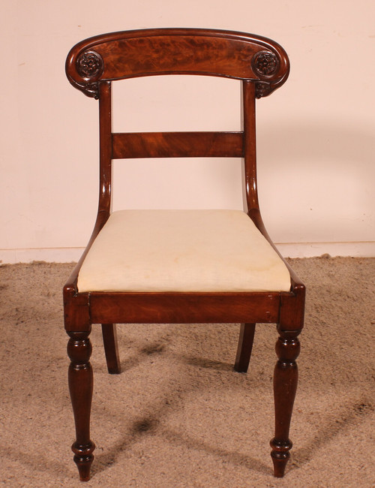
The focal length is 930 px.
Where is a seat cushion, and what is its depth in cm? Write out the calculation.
Location: (181, 254)
Endpoints: (88, 252), (279, 257)
Apparent size = sqrt((279 - 88)^2 + (257 - 252)^2) = 191 px
Actual size: about 36.6 cm
Distance = focal length * actual size / apparent size = 930 * 36.6 / 191 = 178.2 cm
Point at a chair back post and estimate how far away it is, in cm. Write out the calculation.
Location: (104, 147)
Endpoints: (104, 81), (107, 215)
Apparent size = sqrt((107 - 104)^2 + (215 - 81)^2) = 134 px
Actual size: about 29.7 cm
Distance = focal length * actual size / apparent size = 930 * 29.7 / 134 = 206.1 cm
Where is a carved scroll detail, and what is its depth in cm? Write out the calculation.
Location: (89, 72)
Endpoints: (89, 51), (90, 96)
Apparent size = sqrt((90 - 89)^2 + (96 - 51)^2) = 45 px
Actual size: about 9.8 cm
Distance = focal length * actual size / apparent size = 930 * 9.8 / 45 = 202.5 cm
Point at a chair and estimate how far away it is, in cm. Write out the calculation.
Location: (180, 239)
Endpoints: (172, 28), (277, 475)
Apparent size = sqrt((277 - 172)^2 + (475 - 28)^2) = 459 px
Actual size: about 90.3 cm
Distance = focal length * actual size / apparent size = 930 * 90.3 / 459 = 183.0 cm
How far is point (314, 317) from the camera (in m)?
2.60
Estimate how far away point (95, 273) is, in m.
1.75
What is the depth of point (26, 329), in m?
2.51
